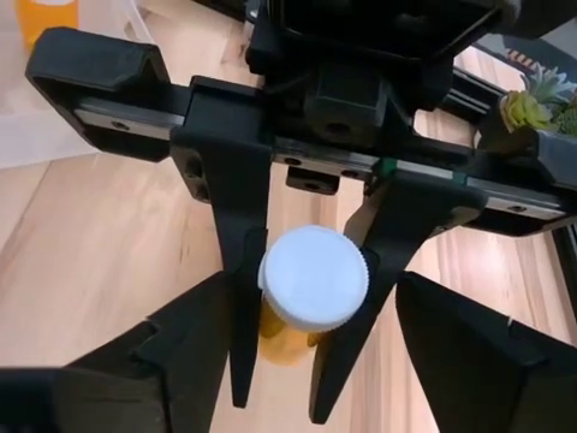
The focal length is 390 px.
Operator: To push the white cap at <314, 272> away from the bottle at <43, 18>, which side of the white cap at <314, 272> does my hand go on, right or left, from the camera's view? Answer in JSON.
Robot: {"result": "left"}
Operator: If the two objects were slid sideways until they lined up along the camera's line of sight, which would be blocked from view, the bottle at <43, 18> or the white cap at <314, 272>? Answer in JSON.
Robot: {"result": "the bottle"}
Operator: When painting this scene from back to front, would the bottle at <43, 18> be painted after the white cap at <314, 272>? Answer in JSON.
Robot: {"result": "no"}
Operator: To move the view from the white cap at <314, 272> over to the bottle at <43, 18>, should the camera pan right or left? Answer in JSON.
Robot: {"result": "left"}
